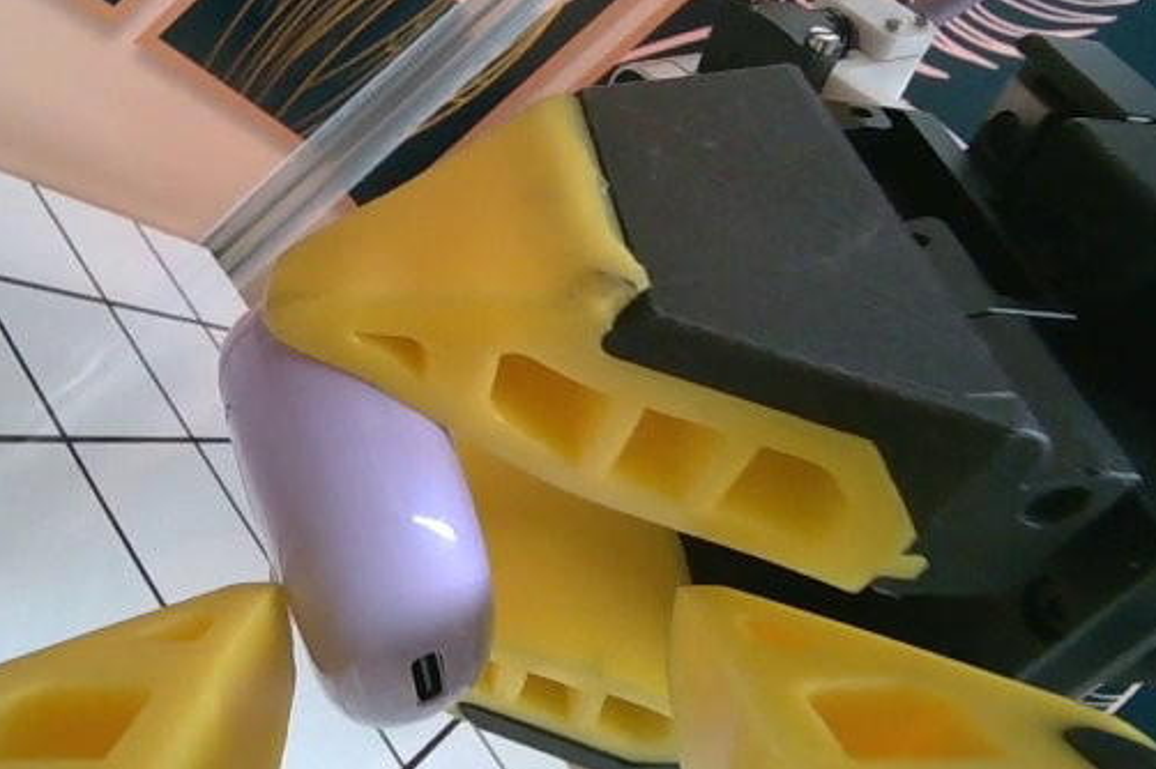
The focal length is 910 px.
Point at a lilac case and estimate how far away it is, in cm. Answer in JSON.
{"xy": [358, 484], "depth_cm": 8.7}
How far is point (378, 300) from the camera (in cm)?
8.5
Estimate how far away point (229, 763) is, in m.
0.076
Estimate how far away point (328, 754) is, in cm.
39.4
